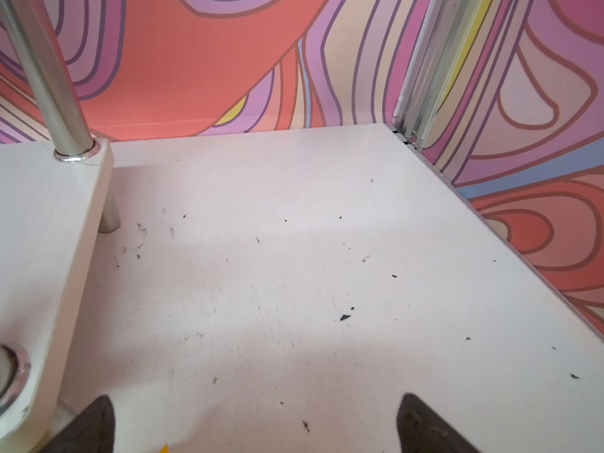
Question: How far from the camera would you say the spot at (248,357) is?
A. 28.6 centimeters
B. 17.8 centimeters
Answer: B. 17.8 centimeters

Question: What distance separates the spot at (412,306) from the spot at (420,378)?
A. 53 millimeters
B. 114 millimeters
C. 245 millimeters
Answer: A. 53 millimeters

